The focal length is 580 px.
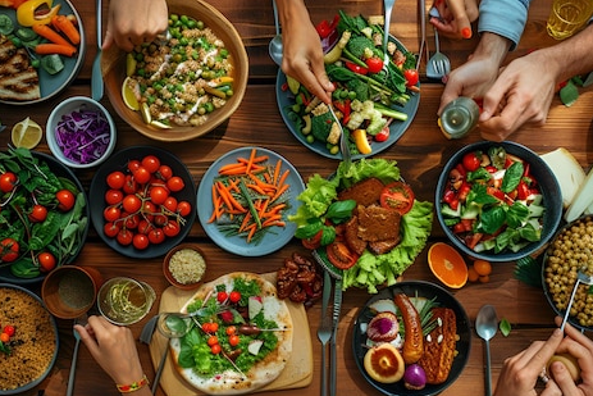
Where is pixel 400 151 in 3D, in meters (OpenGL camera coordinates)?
(0.40, 0.18, -2.20)

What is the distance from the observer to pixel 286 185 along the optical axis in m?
2.18

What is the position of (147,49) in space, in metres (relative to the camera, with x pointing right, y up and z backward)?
(-0.54, 0.54, -2.15)

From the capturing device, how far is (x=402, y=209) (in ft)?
6.74

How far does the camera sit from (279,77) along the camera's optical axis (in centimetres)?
219

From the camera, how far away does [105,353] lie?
2084 mm

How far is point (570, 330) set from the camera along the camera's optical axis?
2.03 m

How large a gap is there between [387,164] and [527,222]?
21.8 inches

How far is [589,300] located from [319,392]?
1.04 m

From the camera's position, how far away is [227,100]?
217 centimetres

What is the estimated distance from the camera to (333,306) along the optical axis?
2160mm

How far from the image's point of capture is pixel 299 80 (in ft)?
6.72

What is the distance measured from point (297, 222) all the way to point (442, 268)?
0.57m

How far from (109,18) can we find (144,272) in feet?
3.04

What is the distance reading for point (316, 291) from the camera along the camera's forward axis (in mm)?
2160

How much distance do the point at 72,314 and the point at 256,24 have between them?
1.27m

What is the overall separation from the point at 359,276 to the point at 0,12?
5.50 ft

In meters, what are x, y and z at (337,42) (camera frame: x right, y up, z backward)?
(0.15, 0.57, -2.14)
